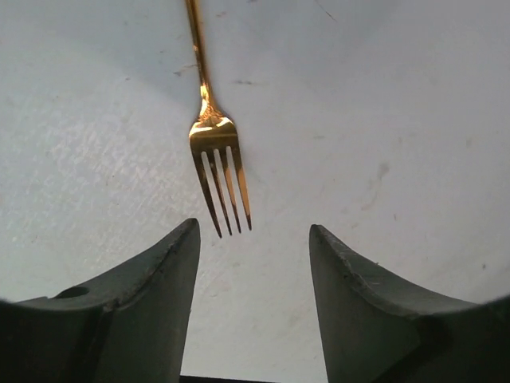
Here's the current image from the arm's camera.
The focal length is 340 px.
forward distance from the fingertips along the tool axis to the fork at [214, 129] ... 6.4 centimetres
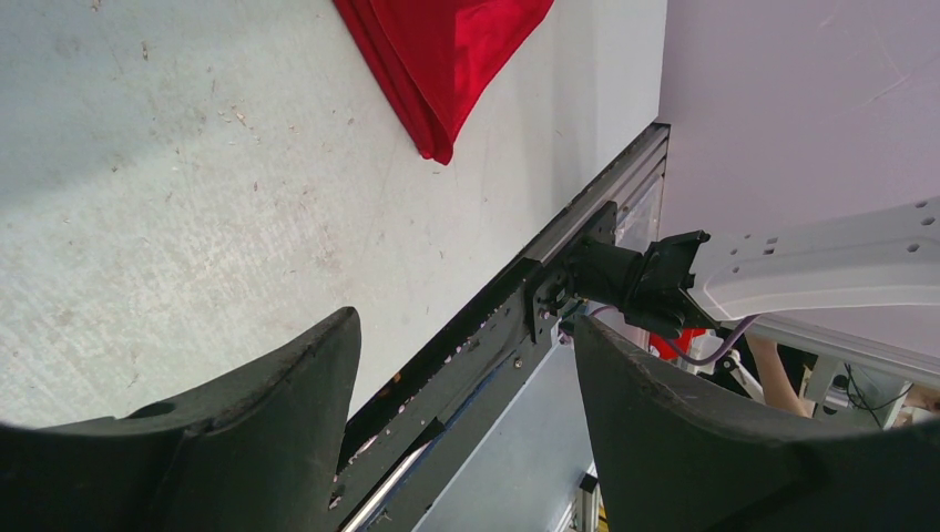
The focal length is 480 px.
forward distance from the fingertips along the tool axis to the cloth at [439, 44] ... 18.2 centimetres
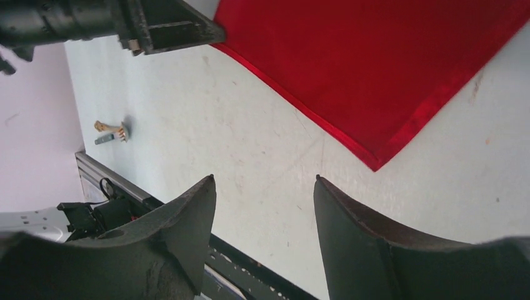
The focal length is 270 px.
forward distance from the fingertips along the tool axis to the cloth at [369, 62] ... 11.4 centimetres
